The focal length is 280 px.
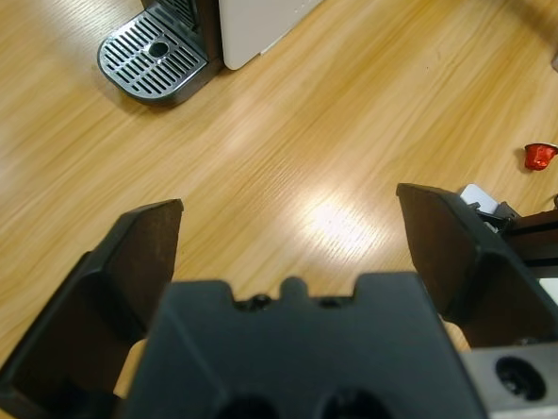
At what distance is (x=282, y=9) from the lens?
295mm

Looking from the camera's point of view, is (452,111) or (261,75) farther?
(452,111)

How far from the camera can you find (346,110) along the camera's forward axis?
0.321 m

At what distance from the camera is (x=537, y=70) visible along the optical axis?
38.2 cm

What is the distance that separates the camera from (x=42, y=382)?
0.193ft

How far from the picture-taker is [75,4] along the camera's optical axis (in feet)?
0.995

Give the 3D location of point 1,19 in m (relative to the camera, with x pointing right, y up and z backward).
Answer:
(-0.289, 0.198, -0.287)

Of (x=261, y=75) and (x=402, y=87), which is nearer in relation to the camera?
(x=261, y=75)

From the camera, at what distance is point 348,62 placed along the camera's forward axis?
1.104 feet

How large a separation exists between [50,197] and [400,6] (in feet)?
1.506

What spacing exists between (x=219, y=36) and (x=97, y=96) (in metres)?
0.134

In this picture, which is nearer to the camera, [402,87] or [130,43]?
[130,43]

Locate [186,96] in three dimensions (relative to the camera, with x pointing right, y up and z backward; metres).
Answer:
(-0.093, 0.112, -0.286)

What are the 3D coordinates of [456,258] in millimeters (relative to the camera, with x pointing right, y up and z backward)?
(54, -15, -83)

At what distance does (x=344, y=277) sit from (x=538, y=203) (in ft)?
0.873

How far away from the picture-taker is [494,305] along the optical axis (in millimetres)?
75

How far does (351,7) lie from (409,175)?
0.226 m

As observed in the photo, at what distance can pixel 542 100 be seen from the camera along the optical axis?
14.55 inches

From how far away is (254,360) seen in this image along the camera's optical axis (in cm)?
4.6

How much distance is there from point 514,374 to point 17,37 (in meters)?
0.441

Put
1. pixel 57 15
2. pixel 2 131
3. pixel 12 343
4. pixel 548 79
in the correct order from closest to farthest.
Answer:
pixel 12 343 < pixel 2 131 < pixel 57 15 < pixel 548 79

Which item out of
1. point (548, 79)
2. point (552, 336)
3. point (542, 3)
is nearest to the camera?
point (552, 336)

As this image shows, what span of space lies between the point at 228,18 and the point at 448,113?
27.1cm
